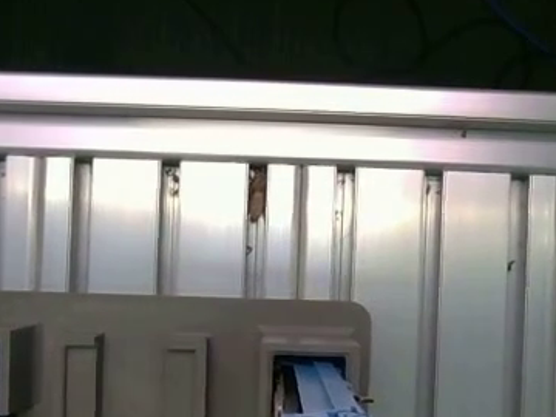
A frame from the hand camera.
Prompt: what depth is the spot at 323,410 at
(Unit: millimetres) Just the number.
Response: 159

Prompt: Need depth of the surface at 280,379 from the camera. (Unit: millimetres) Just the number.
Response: 227

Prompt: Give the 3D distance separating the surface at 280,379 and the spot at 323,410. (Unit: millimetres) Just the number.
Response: 70

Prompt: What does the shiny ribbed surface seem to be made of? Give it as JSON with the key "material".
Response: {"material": "aluminium"}

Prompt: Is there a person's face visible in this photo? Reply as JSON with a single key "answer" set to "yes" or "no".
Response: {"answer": "no"}

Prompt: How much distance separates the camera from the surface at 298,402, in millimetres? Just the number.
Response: 179

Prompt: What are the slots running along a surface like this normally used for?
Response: Bolting or clamping things down

